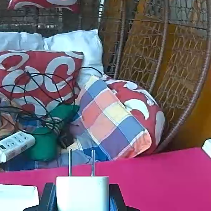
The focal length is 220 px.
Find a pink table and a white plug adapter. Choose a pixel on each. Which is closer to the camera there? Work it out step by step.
Pink table: at (172, 201), depth ≈ 49.9 cm
White plug adapter: at (82, 206), depth ≈ 9.8 cm
Depths: 9.8 < 49.9
Closer: white plug adapter
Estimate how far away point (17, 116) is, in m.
0.745
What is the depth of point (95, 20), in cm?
91.3
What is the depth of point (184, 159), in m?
0.629
